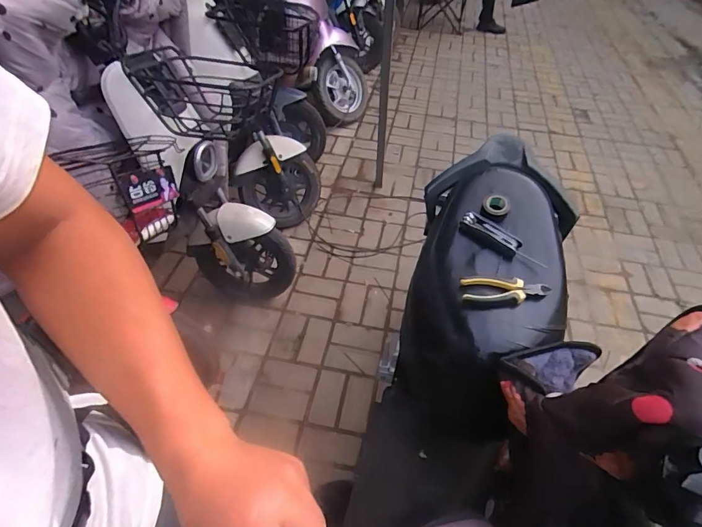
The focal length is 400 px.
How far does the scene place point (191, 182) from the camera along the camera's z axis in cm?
125.9

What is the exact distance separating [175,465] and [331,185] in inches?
72.66

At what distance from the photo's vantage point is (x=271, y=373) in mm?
1412

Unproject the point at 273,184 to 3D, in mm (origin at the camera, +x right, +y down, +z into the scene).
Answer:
(-323, -339, 1752)

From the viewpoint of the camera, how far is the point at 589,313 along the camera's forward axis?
5.069 ft

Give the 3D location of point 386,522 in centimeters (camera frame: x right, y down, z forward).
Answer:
(7.8, 53.9, 83.8)

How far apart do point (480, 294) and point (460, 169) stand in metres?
0.34

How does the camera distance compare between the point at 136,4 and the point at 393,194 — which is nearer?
the point at 136,4

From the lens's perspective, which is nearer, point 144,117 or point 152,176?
point 152,176

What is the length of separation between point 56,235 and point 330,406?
1.14m

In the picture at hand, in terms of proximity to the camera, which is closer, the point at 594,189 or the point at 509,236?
the point at 509,236

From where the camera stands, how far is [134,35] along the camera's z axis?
1.27 metres

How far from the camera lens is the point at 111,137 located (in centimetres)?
112.7

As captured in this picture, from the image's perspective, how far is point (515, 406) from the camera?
52.3cm

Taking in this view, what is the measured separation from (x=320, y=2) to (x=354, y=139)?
711 millimetres

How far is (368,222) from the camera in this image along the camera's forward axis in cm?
191.2

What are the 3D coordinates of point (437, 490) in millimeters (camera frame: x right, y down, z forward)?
(182, 469, 824)

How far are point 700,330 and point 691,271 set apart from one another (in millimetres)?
1755

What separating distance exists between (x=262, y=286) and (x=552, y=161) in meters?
1.90

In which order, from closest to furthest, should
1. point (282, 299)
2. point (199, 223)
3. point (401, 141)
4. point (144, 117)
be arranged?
1. point (144, 117)
2. point (199, 223)
3. point (282, 299)
4. point (401, 141)

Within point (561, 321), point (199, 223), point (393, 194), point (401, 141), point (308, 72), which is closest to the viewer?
point (561, 321)

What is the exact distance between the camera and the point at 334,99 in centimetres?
243.4

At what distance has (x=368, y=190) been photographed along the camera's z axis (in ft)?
6.75
